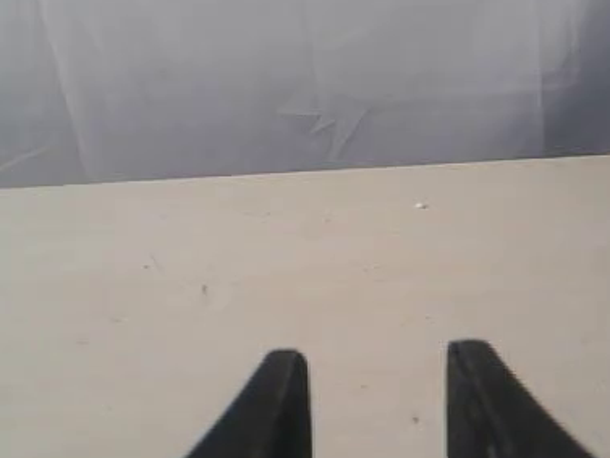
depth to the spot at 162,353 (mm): 505
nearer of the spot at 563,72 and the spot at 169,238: spot at 169,238
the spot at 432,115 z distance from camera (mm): 851
